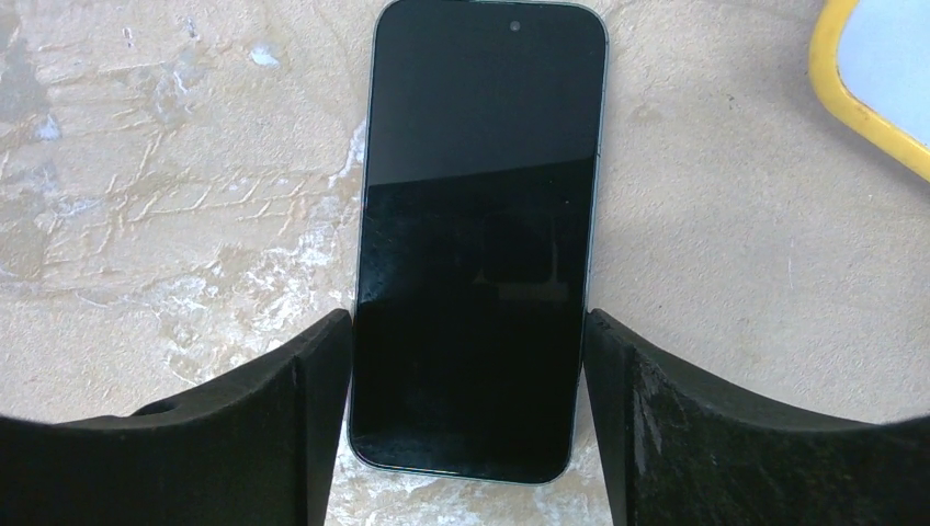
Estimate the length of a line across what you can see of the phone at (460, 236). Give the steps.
Physical size ≈ 7.3 cm
Edges: (361, 228), (589, 247)
Apparent size = sqrt((589 - 361)^2 + (247 - 228)^2) = 229 px
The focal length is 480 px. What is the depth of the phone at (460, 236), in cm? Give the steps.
Depth = focal length * physical size / apparent size = 480 * 7.3 / 229 = 15.3 cm
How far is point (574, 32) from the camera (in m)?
0.148
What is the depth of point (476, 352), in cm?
15.3
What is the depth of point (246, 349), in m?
0.156
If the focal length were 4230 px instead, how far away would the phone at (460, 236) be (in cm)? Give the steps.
Depth = focal length * physical size / apparent size = 4230 * 7.3 / 229 = 134.8 cm
